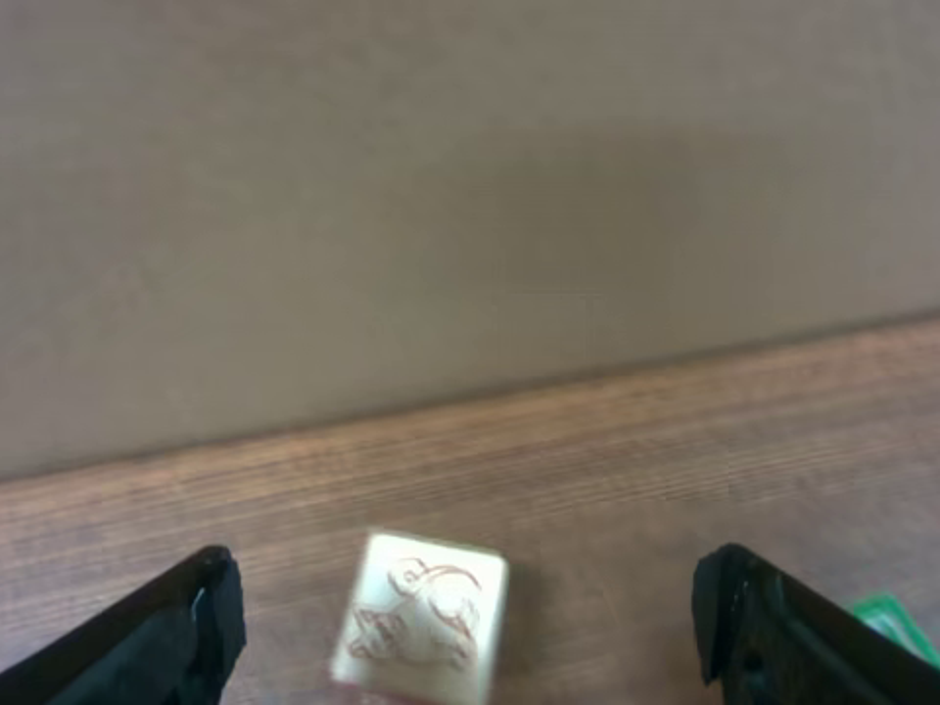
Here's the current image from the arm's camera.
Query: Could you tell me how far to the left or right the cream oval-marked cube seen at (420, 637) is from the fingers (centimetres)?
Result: Looks like 1.2 cm to the left.
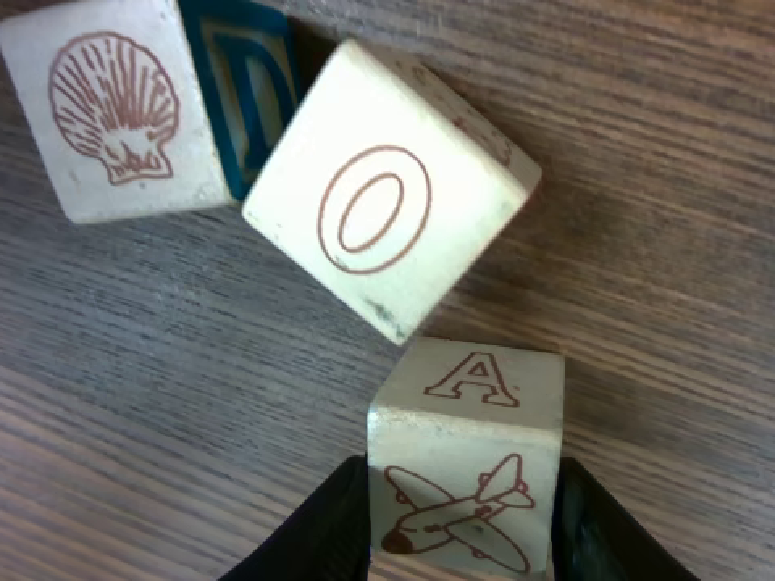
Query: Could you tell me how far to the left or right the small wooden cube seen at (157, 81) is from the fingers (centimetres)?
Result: Looks like 4.1 cm to the left.
